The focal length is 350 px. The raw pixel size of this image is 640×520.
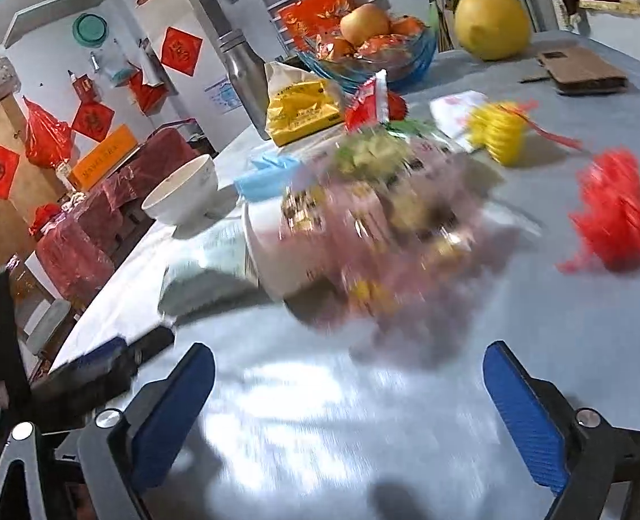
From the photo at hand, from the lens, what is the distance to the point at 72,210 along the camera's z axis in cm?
139.5

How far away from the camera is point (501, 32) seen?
38.5cm

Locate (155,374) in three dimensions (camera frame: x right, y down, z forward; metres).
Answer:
(-0.130, 0.090, 0.242)

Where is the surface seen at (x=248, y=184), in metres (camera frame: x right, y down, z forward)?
(-0.058, -0.060, 0.274)

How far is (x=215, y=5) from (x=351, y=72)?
95.57 inches

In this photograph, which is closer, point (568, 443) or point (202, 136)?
point (568, 443)

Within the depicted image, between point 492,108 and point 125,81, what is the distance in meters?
3.21

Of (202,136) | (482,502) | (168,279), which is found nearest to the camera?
(482,502)

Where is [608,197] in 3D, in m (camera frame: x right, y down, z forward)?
(0.136, -0.029, 0.122)

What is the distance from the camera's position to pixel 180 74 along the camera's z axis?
2.28m

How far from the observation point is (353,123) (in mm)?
339

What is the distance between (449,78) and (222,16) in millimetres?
2521

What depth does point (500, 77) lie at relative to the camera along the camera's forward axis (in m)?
0.37

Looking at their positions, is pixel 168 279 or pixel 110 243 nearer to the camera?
pixel 168 279

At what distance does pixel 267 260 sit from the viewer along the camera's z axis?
0.20m

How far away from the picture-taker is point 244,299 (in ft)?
0.85

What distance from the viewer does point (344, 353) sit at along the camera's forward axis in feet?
0.59

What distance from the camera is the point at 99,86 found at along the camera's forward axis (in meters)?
2.21

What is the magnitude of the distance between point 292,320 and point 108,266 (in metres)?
1.55

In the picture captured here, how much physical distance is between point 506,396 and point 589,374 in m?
0.05

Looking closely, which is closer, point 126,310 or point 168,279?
point 168,279

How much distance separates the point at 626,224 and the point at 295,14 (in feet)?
7.35

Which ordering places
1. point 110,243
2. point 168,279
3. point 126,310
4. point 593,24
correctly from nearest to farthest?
point 168,279 → point 126,310 → point 593,24 → point 110,243
